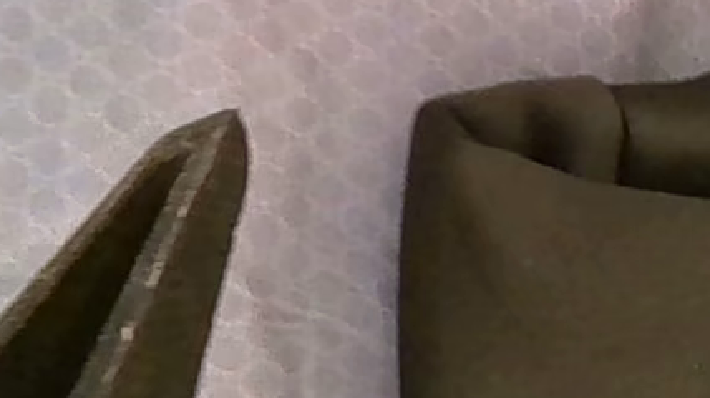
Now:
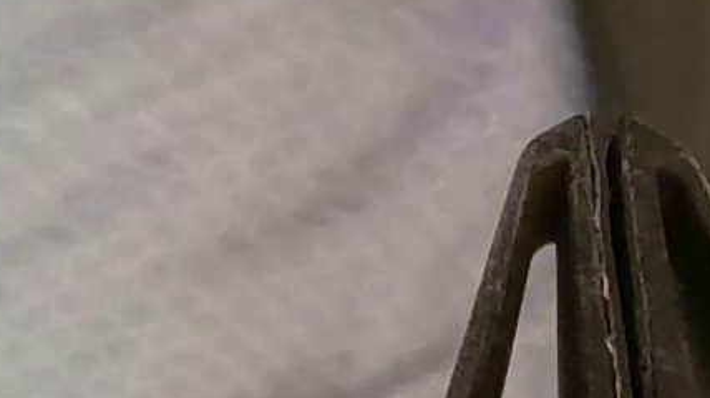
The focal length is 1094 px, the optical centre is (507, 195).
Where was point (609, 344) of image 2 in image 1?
on the gripper
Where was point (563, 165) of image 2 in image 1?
on the gripper
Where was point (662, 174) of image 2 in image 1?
on the gripper
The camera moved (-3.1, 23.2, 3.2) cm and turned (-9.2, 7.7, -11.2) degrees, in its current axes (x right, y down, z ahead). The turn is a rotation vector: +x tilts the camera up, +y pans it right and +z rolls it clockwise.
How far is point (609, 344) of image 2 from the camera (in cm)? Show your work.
Match in image 1: it moves with the camera, so can't triangulate
Depth ≈ 9.5 cm
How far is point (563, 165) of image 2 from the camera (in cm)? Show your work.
Match in image 1: it moves with the camera, so can't triangulate
Depth ≈ 11.3 cm
